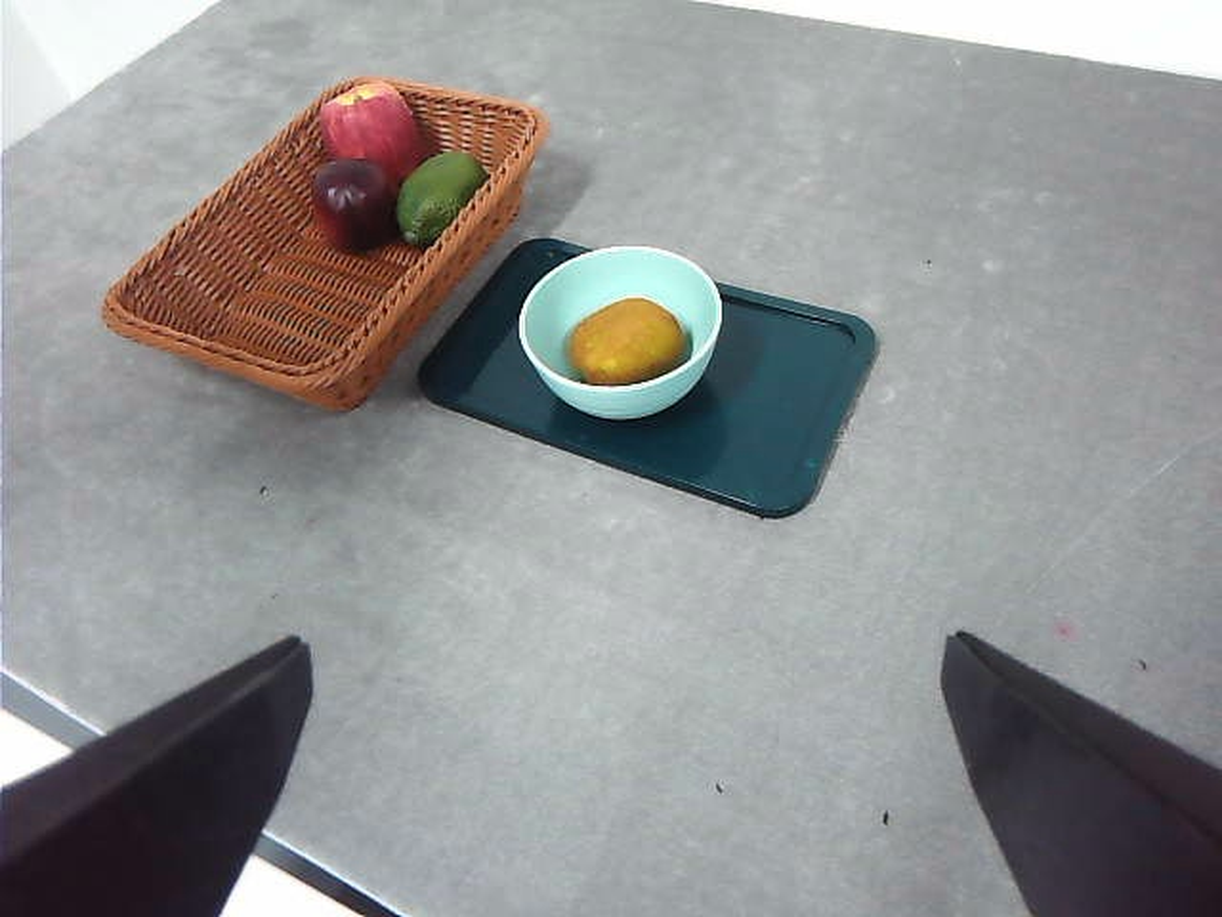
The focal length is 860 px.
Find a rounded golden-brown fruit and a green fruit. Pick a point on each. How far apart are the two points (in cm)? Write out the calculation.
Rounded golden-brown fruit: at (629, 339), depth ≈ 50.8 cm
Green fruit: at (440, 195), depth ≈ 59.0 cm
Offset across the image ≈ 16.9 cm
Depth offset = 59.0 - 50.8 = 8.2 cm
Total distance = √(offset across the image² + depth offset²) = √(16.9² + 8.2²) = 18.8 cm
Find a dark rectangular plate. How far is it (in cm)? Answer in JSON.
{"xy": [785, 411], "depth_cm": 52.4}
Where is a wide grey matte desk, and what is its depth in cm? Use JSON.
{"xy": [573, 648], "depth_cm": 44.6}
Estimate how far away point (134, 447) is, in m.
0.555
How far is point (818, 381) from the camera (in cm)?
53.6
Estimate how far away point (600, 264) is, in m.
0.542
